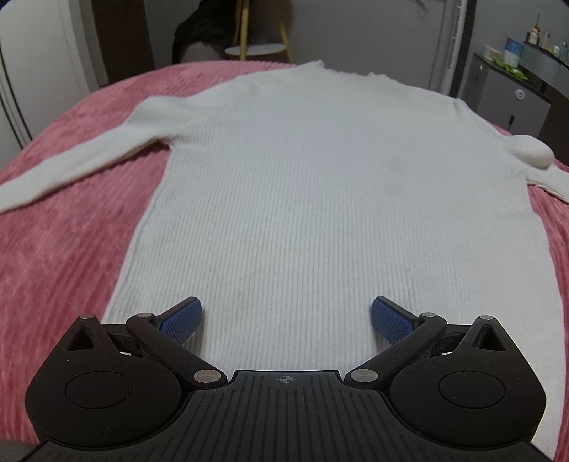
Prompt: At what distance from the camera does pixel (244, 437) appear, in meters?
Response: About 0.041 meters.

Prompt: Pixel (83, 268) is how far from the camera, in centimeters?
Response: About 15.7 centimeters.

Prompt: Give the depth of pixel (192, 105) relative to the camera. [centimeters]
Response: About 29.3 centimeters.

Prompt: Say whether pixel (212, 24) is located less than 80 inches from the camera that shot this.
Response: Yes.

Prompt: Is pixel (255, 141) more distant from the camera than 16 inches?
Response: No.

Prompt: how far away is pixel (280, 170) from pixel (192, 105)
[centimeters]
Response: About 17.4 centimeters.

